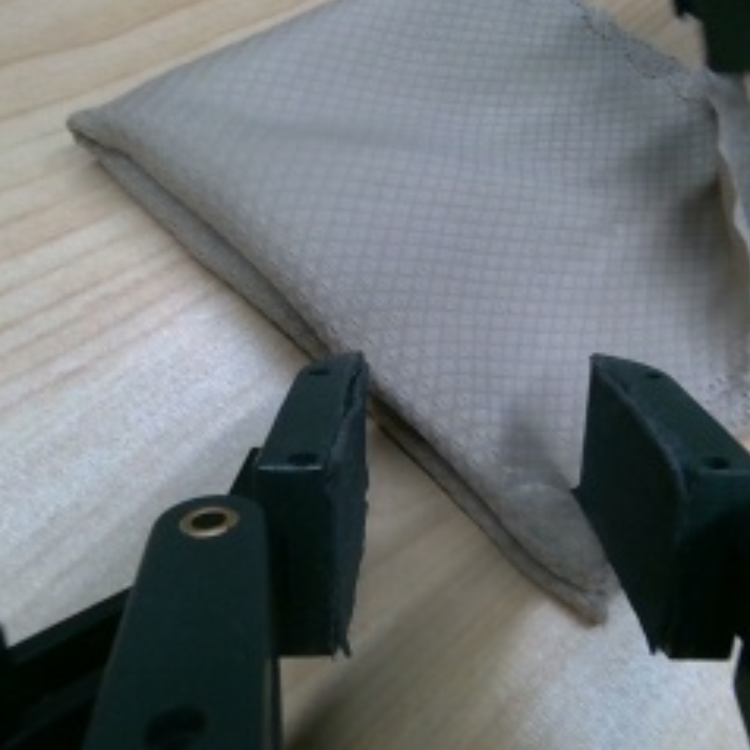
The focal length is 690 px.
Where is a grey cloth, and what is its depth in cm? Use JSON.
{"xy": [496, 200], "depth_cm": 13.1}
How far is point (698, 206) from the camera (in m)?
0.152
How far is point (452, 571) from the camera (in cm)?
10.7
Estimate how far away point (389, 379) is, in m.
0.099
